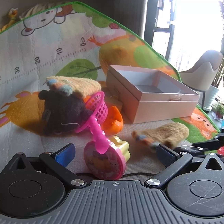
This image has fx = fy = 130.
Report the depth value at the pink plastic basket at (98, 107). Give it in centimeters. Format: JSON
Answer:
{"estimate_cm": 18.9}
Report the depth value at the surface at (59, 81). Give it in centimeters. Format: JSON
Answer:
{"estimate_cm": 18.3}
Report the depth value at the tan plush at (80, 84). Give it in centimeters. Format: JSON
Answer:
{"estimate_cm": 20.3}
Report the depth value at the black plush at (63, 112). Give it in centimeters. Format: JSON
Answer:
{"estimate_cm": 17.8}
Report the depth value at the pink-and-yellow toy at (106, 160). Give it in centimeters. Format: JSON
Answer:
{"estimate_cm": 13.1}
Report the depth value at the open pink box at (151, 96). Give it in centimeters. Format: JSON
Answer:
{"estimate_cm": 22.9}
